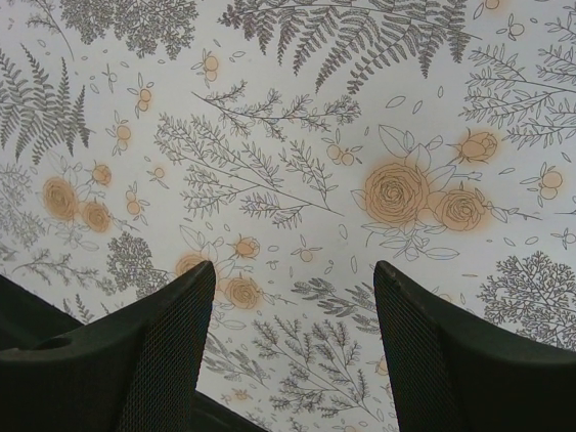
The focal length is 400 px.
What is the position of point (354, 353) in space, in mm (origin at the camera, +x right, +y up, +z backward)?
(49, -102, -297)

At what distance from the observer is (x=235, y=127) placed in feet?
0.931

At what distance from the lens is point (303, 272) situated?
0.965 feet

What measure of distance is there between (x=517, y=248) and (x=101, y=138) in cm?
31.4

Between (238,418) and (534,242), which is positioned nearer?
(534,242)

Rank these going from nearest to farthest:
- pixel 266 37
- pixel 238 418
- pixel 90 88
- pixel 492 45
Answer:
1. pixel 492 45
2. pixel 266 37
3. pixel 90 88
4. pixel 238 418

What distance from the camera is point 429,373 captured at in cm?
8.6

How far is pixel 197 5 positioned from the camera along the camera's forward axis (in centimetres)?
27.1

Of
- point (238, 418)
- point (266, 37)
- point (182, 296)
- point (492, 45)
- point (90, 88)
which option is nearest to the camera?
point (182, 296)

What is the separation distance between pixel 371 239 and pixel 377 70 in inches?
4.24

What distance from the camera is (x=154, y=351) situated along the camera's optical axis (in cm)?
8.8

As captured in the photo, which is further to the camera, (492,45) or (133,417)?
(492,45)

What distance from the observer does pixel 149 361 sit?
8.5 cm

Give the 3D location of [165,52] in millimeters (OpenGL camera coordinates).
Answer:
(-88, 117, -288)

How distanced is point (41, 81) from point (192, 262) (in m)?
0.195

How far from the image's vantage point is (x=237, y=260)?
0.311m

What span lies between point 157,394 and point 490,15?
0.240m

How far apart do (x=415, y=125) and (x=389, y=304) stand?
6.01 inches

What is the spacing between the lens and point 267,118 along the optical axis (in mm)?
274

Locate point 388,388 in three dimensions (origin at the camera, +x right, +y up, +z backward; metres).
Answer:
(0.074, -0.128, -0.295)

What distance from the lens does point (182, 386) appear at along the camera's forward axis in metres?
0.108

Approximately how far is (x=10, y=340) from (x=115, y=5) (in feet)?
1.199

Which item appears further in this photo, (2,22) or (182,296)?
(2,22)
